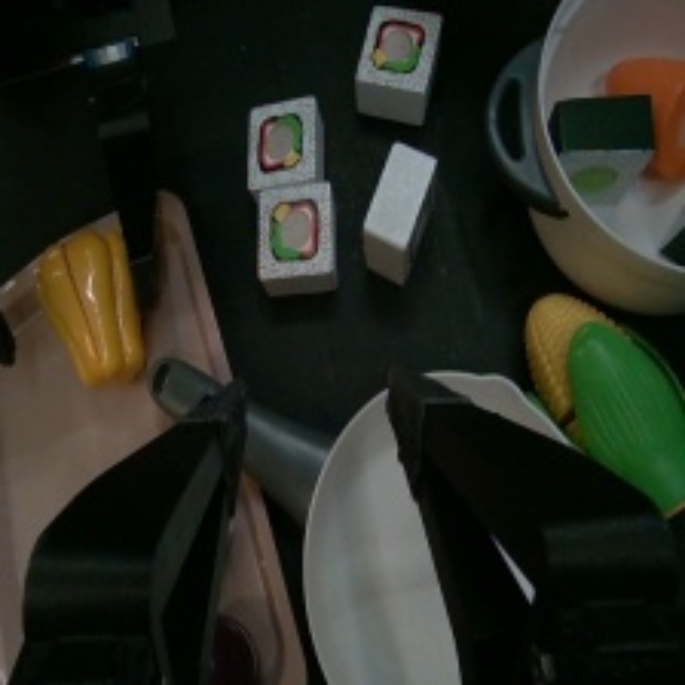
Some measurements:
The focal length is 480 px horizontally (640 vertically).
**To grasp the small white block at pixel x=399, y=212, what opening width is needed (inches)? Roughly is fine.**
About 1 inch.

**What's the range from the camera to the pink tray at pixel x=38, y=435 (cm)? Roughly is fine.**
About 27 centimeters.

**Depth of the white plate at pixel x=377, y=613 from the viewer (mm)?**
About 212 millimeters.

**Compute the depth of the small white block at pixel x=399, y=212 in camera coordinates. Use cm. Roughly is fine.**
About 22 centimeters.

